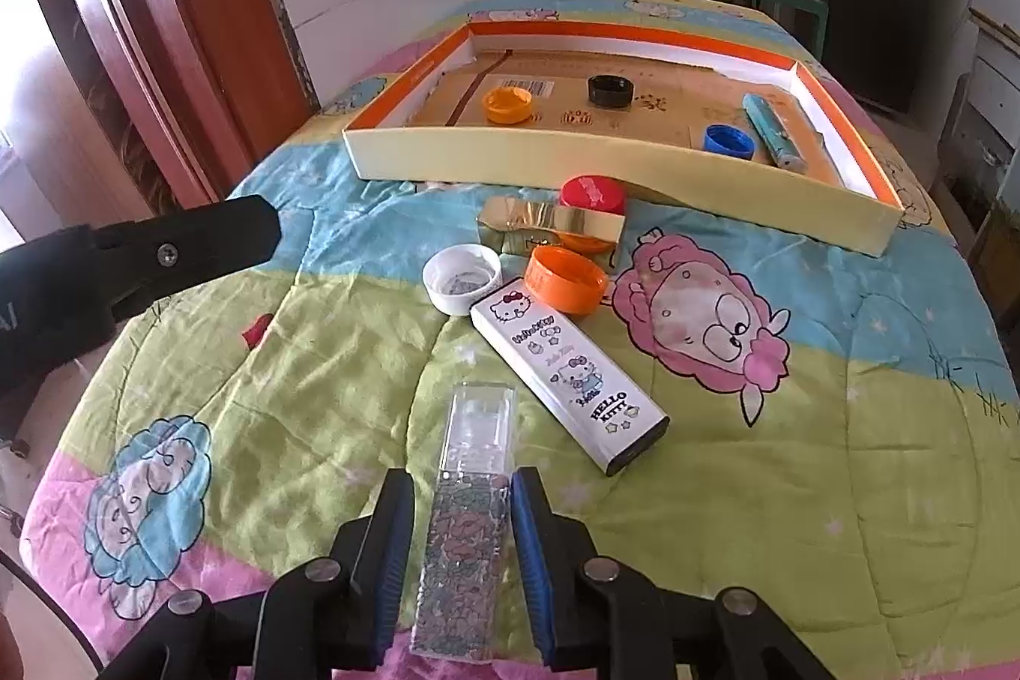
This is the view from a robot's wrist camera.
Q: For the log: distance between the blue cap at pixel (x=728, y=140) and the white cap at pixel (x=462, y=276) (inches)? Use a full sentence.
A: The real-world distance between the blue cap at pixel (x=728, y=140) and the white cap at pixel (x=462, y=276) is approximately 7.3 inches.
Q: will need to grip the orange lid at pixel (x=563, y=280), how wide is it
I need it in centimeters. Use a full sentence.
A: The orange lid at pixel (x=563, y=280) is approximately 2.9 centimeters in width.
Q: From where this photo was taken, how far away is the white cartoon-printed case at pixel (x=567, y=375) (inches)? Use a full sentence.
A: Along the camera's viewing axis, the white cartoon-printed case at pixel (x=567, y=375) is 5.7 inches out.
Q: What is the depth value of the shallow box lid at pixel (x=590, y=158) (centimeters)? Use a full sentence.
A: From where the picture was taken, the shallow box lid at pixel (x=590, y=158) is about 19.3 centimeters away.
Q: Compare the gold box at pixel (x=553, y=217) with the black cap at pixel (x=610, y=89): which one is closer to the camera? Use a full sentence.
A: Measured from the camera, the closer of the gold box at pixel (x=553, y=217) and the black cap at pixel (x=610, y=89) is the gold box.
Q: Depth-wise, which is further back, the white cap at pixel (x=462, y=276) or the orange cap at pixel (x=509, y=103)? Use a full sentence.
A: Measured from the camera, the farther of the white cap at pixel (x=462, y=276) and the orange cap at pixel (x=509, y=103) is the orange cap.
